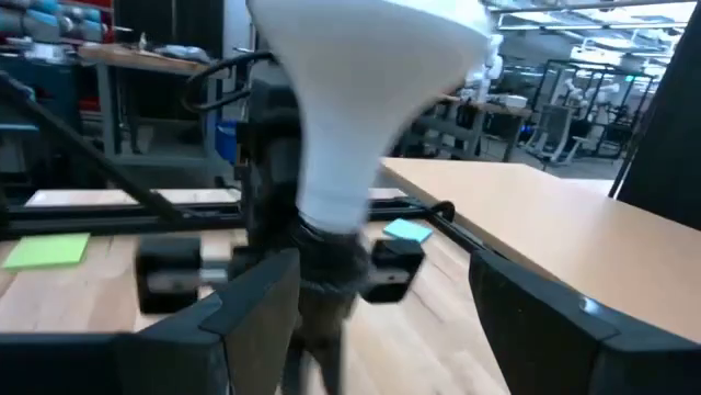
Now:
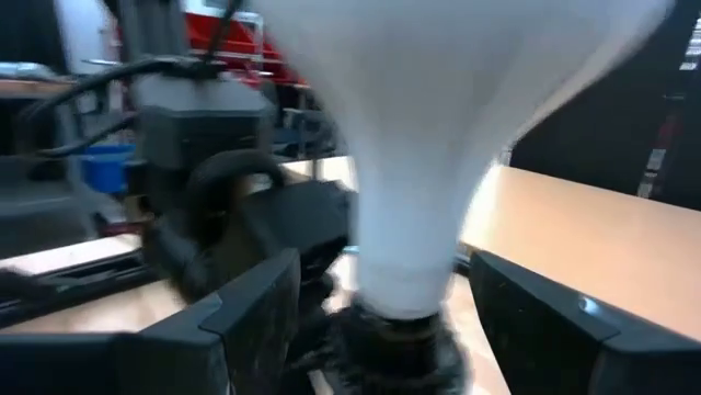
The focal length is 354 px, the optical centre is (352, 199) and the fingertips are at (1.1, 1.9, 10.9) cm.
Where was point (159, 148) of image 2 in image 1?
[254, 112]
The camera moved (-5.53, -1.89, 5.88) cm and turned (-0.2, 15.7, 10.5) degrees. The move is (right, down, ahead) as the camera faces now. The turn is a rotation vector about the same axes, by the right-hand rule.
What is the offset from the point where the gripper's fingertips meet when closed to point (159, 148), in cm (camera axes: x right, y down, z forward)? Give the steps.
In image 1: (254, 112)
Lens distortion: small
With the camera's turn undone = (254, 112) rotated by (0.2, -15.7, -10.5) degrees = (121, 131)
Parallax in x = 121 - 159 = -38 px
Pixels from centre = 121 - 352 = -231 px
Depth = (focal length * move right - pixels from centre * move ahead) / parallax = (354 * (-5.53) - (-231) * 5.88) / (-38) = (-1957.62 - (-1358.28)) / (-38) = -599.34 / (-38) = 15.8 cm
Right of the camera = (x - centre x) * depth / focal length = (159 - 352) * 15.8 / 354 = -8.6 cm
Down from the camera = (y - centre y) * depth / focal length = (148 - 199) * 15.8 / 354 = -2.3 cm
From the fingertips = (right, down, depth) - fingertips = (-8.6, -2.3, 15.8) - (1.1, 1.9, 10.9) = (-9.7, -4.2, 4.9) cm
Between the fingers? no
